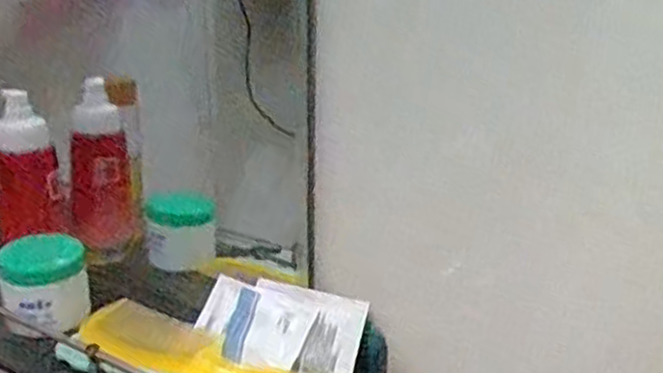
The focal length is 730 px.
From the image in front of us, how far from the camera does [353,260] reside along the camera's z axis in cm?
46.3

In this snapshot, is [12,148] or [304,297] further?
[12,148]

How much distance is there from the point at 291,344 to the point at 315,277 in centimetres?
4.5

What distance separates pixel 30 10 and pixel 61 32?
0.218 feet

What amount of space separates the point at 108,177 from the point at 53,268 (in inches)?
4.63

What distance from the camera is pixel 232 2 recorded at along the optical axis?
1.219 meters

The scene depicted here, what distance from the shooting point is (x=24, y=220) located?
22.84 inches

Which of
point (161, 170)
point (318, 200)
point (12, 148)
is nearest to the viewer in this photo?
point (318, 200)

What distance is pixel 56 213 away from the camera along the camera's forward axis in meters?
0.584

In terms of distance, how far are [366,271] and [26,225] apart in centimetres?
29.0

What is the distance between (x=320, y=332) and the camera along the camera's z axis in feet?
1.503

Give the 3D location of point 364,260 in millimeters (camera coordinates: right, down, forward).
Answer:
(21, 47, 461)

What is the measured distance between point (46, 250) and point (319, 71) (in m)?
0.232

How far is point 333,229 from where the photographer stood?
0.464 metres

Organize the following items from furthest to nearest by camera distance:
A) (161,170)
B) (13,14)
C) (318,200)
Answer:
(13,14), (161,170), (318,200)

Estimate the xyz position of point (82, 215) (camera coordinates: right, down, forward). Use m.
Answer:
(-0.203, 0.023, 0.597)

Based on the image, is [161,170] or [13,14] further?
[13,14]

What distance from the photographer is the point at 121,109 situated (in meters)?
0.638

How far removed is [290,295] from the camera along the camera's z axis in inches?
18.60

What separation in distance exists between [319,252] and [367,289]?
39 millimetres

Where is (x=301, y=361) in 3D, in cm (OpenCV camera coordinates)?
(-1.9, 11.0, 45.5)

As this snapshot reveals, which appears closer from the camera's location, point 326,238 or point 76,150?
point 326,238

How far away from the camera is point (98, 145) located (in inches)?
23.75
